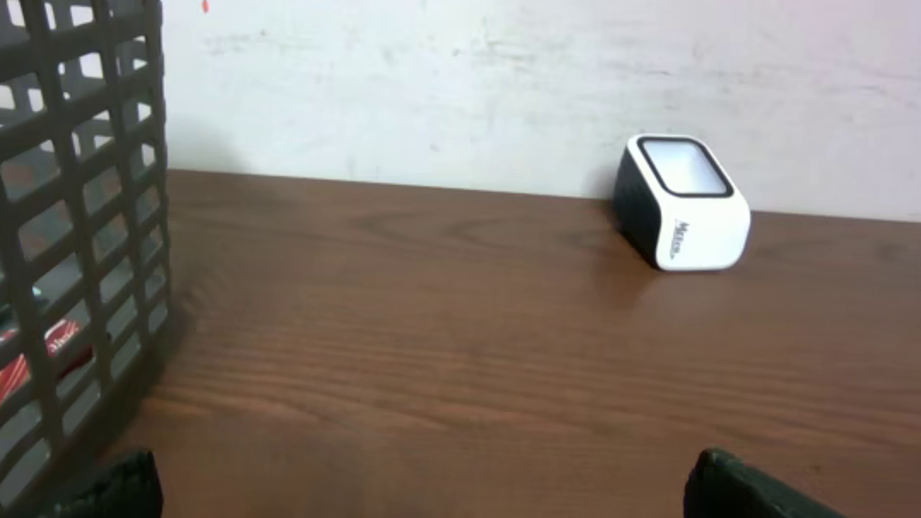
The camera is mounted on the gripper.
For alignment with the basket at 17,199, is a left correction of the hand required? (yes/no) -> Yes.
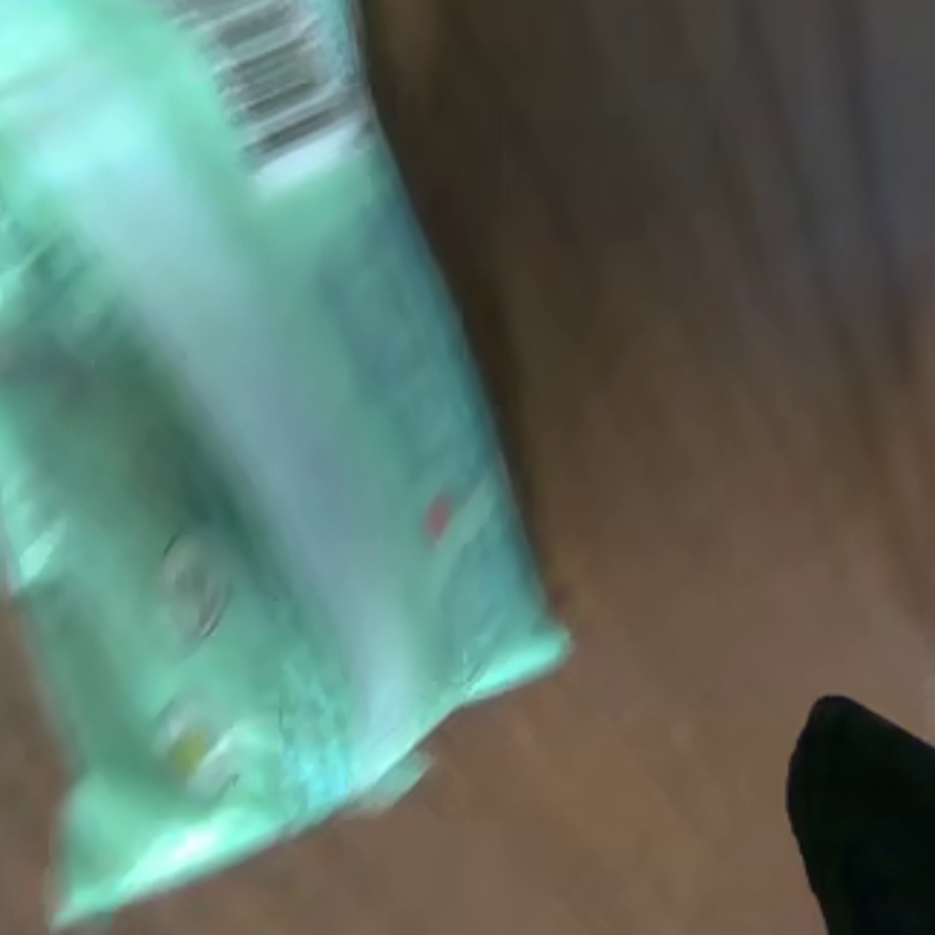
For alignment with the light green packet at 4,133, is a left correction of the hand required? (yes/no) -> Yes.
